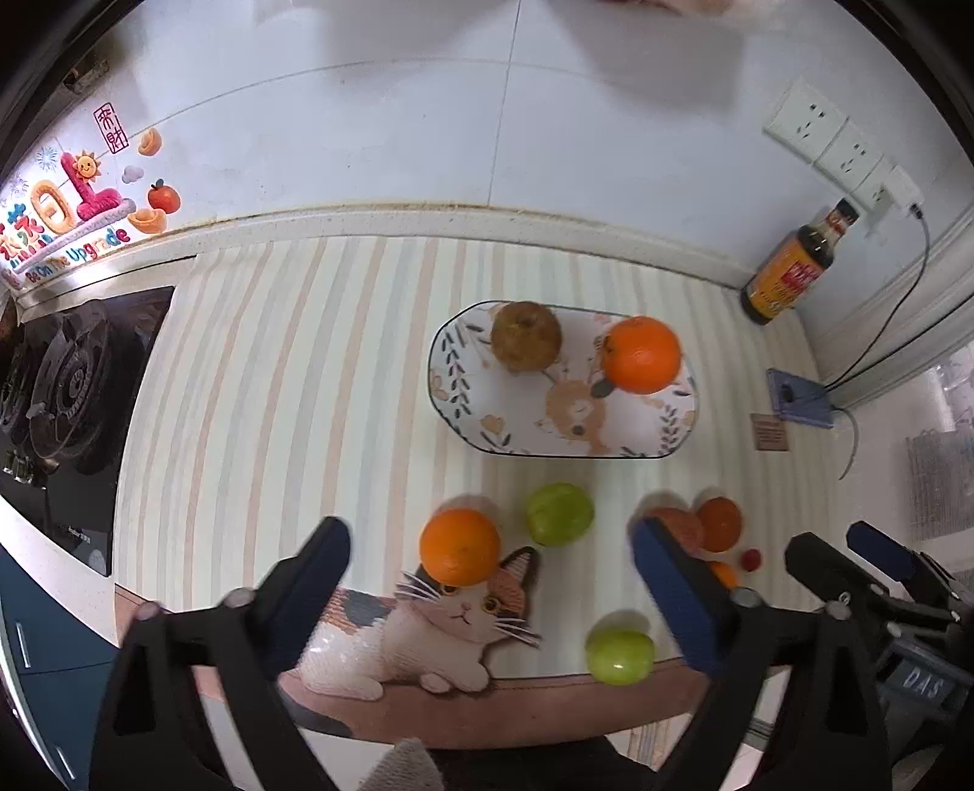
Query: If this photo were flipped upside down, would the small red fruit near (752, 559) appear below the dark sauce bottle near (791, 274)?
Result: No
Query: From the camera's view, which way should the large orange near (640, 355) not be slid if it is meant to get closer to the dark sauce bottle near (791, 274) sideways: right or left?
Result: Left
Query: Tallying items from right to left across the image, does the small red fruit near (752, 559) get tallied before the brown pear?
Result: Yes
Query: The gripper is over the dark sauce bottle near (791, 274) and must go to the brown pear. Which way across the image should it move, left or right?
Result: Left
